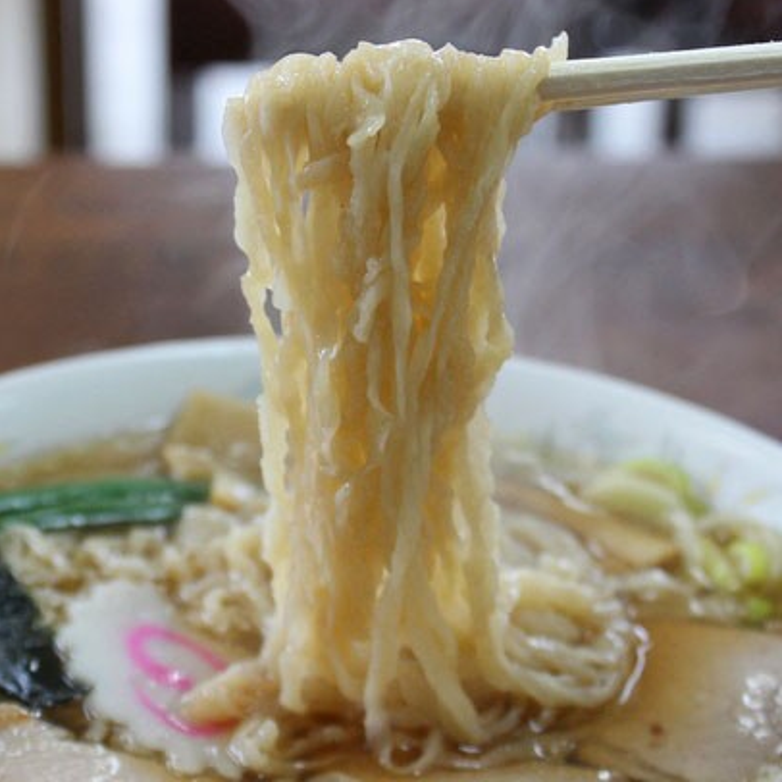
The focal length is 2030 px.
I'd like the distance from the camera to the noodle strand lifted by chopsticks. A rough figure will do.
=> 318 millimeters
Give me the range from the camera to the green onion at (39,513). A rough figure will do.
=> 393 millimeters
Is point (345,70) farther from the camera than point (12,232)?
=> no
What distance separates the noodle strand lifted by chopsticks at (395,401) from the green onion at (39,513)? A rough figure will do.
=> 100 millimeters
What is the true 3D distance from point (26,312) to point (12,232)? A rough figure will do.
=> 46 millimeters
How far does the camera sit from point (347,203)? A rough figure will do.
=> 312 millimeters
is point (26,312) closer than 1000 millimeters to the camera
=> yes
